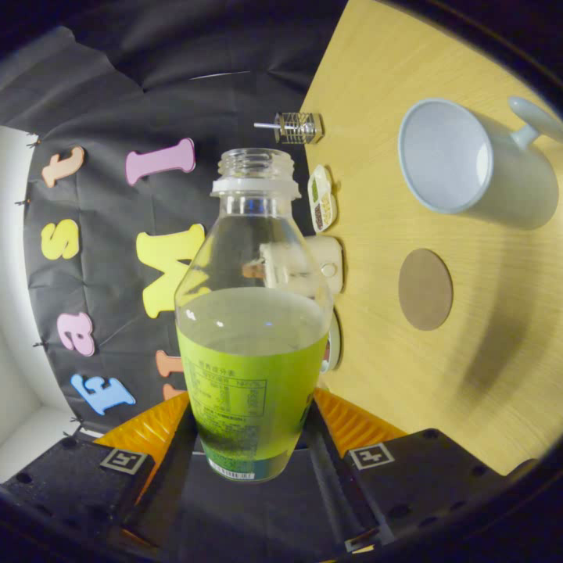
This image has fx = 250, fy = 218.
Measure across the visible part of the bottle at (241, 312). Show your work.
Real size ≈ 5.1 cm
Opposite edges: (174, 299), (328, 330)
Size in pixels = √((328 − 174)² + (330 − 299)²) = 157 px
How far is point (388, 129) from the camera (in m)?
0.236
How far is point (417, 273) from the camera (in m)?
0.254
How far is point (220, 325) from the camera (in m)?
0.072
